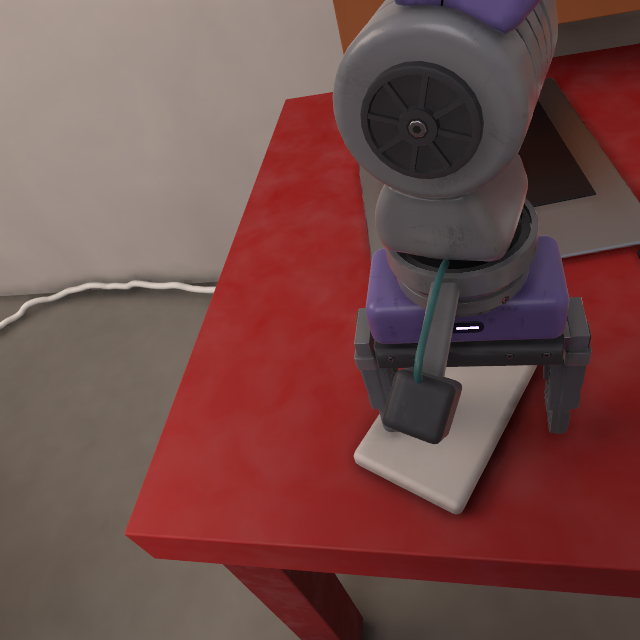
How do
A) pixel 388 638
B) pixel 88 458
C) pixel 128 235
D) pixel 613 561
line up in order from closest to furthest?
1. pixel 613 561
2. pixel 388 638
3. pixel 88 458
4. pixel 128 235

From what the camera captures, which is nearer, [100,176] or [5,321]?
[100,176]

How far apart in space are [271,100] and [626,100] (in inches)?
22.64

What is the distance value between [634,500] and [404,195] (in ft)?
0.807

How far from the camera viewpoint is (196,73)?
95.3cm

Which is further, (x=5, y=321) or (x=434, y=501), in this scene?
(x=5, y=321)

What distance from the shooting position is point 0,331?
4.655ft

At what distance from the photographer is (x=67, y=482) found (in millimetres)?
1056

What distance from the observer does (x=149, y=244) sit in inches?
50.56

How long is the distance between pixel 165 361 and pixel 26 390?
334 mm

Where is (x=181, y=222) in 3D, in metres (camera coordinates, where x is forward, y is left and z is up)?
(1.218, 0.303, 0.213)

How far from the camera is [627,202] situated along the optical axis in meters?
0.488

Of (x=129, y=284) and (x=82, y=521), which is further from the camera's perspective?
(x=129, y=284)

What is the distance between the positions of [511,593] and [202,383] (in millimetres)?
562

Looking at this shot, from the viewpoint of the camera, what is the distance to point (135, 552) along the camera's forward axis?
929 mm

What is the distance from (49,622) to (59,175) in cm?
84.2

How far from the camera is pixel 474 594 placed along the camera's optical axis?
0.769 meters

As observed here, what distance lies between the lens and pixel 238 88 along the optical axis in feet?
3.156

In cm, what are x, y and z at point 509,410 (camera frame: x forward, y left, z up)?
(37.5, -12.8, -6.1)

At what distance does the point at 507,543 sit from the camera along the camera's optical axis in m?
0.331

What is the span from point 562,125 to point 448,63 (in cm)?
48.7

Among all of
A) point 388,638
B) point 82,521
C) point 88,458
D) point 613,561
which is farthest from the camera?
point 88,458

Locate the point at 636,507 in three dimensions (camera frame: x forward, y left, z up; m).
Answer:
(0.328, -0.186, -0.110)
